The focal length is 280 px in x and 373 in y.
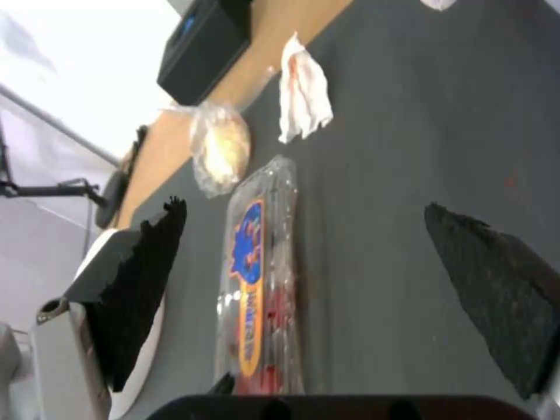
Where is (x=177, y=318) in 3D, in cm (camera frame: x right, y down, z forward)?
(-15.3, 12.0, 41.8)

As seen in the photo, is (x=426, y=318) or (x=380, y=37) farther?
(x=380, y=37)

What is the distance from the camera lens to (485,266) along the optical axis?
0.282 ft

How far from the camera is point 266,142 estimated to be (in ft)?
1.35

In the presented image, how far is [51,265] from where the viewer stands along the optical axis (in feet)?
3.70

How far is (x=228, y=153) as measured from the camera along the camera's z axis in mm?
405

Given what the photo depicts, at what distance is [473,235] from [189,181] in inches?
20.32

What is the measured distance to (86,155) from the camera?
99.2cm

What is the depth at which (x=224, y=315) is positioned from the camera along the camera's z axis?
29.5 centimetres

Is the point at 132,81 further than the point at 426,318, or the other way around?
the point at 132,81

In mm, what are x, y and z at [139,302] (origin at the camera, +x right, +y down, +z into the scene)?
(-43, 21, 86)

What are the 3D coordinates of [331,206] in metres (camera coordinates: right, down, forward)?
(0.053, -0.003, 0.297)

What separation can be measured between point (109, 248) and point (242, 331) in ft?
0.64

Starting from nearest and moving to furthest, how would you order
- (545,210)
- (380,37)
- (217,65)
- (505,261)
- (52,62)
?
(505,261), (545,210), (380,37), (217,65), (52,62)

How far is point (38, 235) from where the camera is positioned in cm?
114.1

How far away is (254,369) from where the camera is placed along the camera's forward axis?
0.24 m

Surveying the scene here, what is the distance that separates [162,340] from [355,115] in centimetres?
36.0

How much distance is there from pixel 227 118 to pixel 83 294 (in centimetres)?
34.5

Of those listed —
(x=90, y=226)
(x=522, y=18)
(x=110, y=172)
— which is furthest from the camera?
(x=90, y=226)

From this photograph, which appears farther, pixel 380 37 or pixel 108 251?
pixel 380 37

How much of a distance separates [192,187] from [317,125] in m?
0.28

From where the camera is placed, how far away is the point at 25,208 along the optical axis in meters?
1.15

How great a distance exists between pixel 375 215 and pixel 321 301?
0.257 ft
